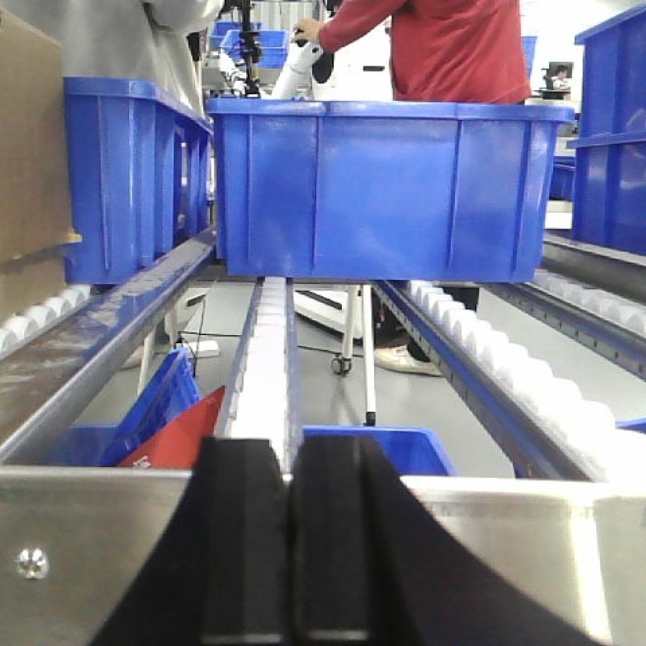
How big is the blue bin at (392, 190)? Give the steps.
Physical span ~ 33.4 cm
Edges: (218, 187), (546, 194)
Span in the image = sqrt((546 - 218)**2 + (194 - 187)**2) = 328 px
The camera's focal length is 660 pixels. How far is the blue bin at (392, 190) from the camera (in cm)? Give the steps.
Distance from the camera = focal length * physical span / span in the image = 660 * 33.4 / 328 = 67.2 cm
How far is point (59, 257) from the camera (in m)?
0.56
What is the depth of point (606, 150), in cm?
93.1
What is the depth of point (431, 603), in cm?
7.1
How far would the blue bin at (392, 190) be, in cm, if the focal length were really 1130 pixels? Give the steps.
Distance from the camera = focal length * physical span / span in the image = 1130 * 33.4 / 328 = 115.1 cm
